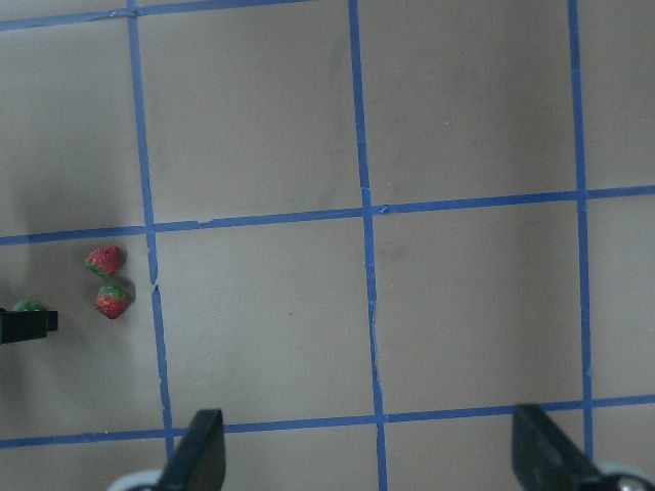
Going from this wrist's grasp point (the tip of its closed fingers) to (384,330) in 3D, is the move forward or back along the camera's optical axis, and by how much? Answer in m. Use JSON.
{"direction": "forward", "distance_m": 0.374}

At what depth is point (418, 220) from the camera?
1.724 ft

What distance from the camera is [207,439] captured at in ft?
0.418

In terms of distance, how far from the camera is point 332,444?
1.785ft

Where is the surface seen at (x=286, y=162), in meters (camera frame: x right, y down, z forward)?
(-0.047, -0.094, 0.523)

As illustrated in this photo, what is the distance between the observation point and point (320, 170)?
52.3cm

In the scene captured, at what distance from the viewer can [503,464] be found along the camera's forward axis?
0.543 metres

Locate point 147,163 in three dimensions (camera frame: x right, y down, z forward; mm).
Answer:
(-200, -93, 526)

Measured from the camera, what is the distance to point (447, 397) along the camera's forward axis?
538 mm

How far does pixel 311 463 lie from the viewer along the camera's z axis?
21.49 inches

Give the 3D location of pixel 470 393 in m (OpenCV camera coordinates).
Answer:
(0.160, 0.165, 0.537)

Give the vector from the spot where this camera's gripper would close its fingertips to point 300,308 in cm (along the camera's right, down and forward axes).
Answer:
(-4.4, 1.1, 37.4)

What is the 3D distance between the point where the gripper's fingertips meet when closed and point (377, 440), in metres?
0.418

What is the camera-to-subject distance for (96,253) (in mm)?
510

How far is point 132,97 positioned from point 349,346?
365 millimetres

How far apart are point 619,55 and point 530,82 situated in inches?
3.90

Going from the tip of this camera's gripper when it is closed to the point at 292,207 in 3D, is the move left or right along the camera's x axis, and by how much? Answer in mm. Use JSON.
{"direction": "left", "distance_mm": 53}

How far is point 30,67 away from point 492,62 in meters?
0.506

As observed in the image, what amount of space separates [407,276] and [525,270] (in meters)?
0.130

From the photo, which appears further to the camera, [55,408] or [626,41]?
[55,408]

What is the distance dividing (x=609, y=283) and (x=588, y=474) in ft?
1.596

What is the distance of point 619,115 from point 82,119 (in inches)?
23.14

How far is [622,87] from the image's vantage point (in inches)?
20.12
